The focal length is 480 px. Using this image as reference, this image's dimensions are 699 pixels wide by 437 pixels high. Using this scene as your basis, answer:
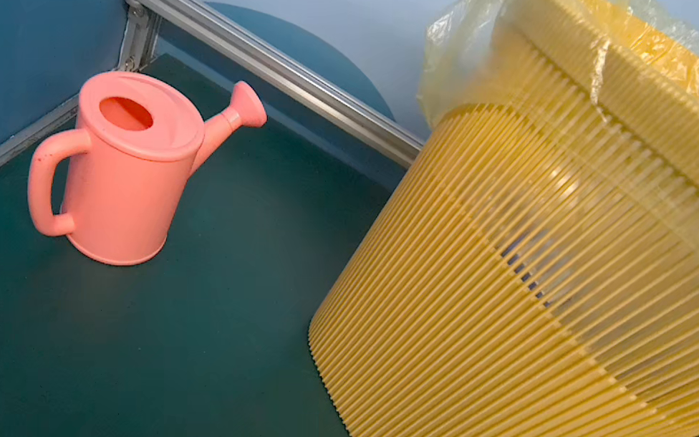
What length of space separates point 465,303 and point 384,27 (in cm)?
38.2

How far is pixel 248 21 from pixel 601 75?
0.466 m

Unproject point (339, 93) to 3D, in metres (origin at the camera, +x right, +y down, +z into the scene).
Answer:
(-0.018, -0.139, 0.603)

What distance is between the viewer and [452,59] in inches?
12.40

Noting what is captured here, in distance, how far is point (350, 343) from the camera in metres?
0.387

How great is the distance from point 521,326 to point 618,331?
0.145 ft

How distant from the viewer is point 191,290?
39.6cm

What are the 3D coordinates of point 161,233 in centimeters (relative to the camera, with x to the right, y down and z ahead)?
(-16.2, 1.3, 38.8)

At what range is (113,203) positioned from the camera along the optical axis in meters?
0.337

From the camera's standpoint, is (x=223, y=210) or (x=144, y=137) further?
(x=223, y=210)

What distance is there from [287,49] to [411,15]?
0.495ft

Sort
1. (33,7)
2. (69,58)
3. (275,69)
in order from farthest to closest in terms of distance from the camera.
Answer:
1. (275,69)
2. (69,58)
3. (33,7)

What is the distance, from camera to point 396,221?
35.2cm

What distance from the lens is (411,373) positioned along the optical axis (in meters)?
0.346

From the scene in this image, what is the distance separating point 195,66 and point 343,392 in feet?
1.482

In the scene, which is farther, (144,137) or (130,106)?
(130,106)

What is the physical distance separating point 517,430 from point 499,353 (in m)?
0.046

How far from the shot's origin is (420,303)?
334 mm

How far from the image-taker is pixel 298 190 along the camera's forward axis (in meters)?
0.577

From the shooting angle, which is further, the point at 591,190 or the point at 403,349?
the point at 403,349

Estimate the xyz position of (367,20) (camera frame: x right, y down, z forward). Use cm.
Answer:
(1.4, -21.4, 59.2)

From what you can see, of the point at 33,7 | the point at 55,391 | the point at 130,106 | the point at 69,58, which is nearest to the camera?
the point at 55,391

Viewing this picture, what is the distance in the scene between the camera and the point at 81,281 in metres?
0.342
